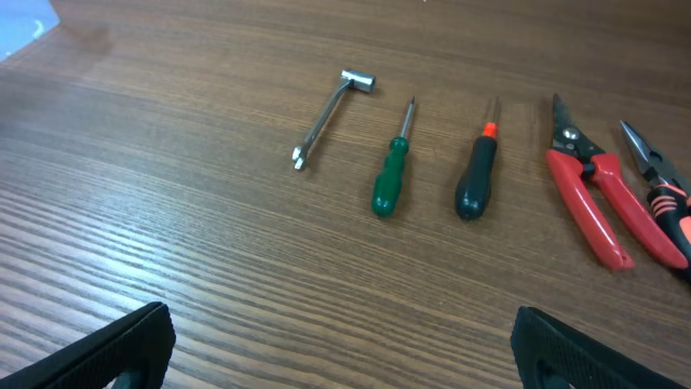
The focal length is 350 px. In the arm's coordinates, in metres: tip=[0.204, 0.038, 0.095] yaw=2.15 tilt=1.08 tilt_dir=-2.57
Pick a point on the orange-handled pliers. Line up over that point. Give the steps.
Orange-handled pliers: pixel (579, 161)
Where the gripper would land: (337, 387)
Error right in the picture ≈ 0.178 m
Error up in the picture ≈ 0.149 m
Picture right, in the arm's axes = (cos(yaw), sin(yaw)) = (cos(2.15), sin(2.15)) = (-0.547, 0.837)
Picture up, in the arm's axes = (-sin(yaw), cos(yaw)) = (-0.837, -0.547)
Move = error right · picture right + error up · picture up = 0.178 · (-0.547, 0.837) + 0.149 · (-0.837, -0.547) = (-0.222, 0.067) m
Target = tip + move = (0.204, 0.038) + (-0.222, 0.067) = (-0.018, 0.105) m
Distance to move = √((-0.222)² + 0.067²) = 0.232 m
Lined up already (within 0.02 m)? 0.232 ≥ 0.02, so no
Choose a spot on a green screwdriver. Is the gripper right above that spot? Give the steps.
Green screwdriver: pixel (390, 179)
Where the gripper would land: (337, 387)
Error right in the picture ≈ 0.034 m
Error up in the picture ≈ 0.126 m
Picture right, in the arm's axes = (cos(yaw), sin(yaw)) = (cos(2.15), sin(2.15)) = (-0.547, 0.837)
Picture up, in the arm's axes = (-sin(yaw), cos(yaw)) = (-0.837, -0.547)
Move = error right · picture right + error up · picture up = 0.034 · (-0.547, 0.837) + 0.126 · (-0.837, -0.547) = (-0.124, -0.040) m
Target = tip + move = (0.204, 0.038) + (-0.124, -0.040) = (0.080, -0.002) m
Distance to move = √((-0.124)² + (-0.040)²) = 0.130 m
Lined up (within 0.02 m)? 0.130 ≥ 0.02, so no
